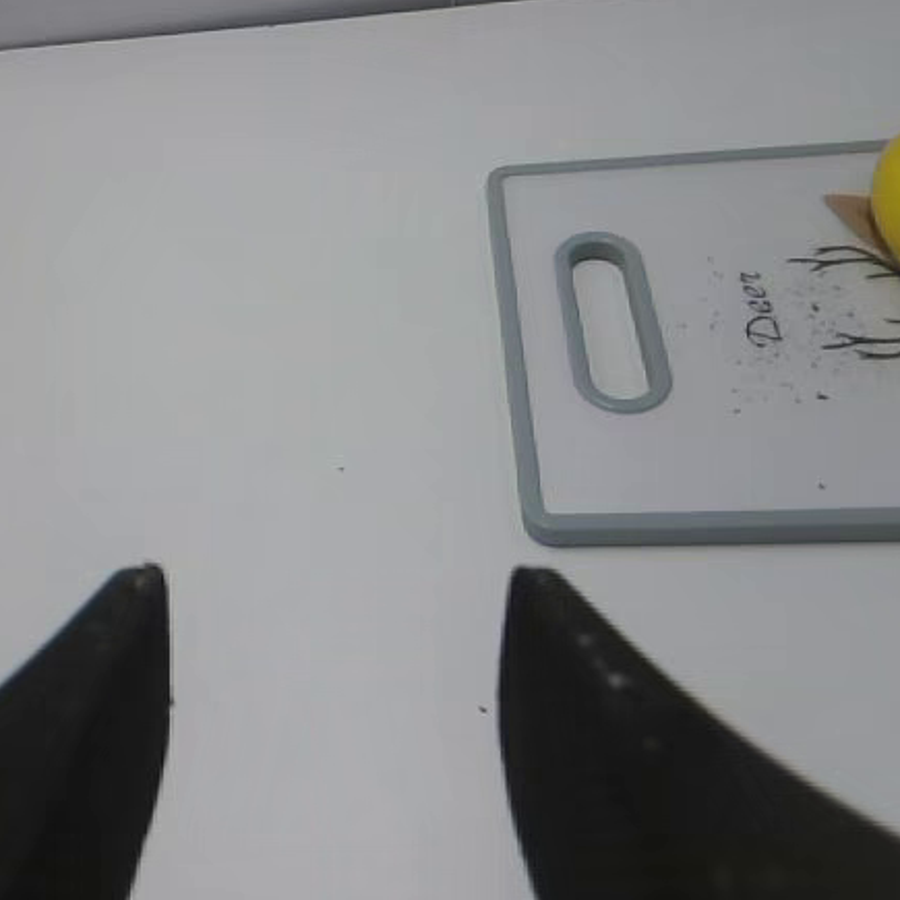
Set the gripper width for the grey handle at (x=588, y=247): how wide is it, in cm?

Roughly 4.0 cm

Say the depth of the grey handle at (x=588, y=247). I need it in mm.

Roughly 493 mm

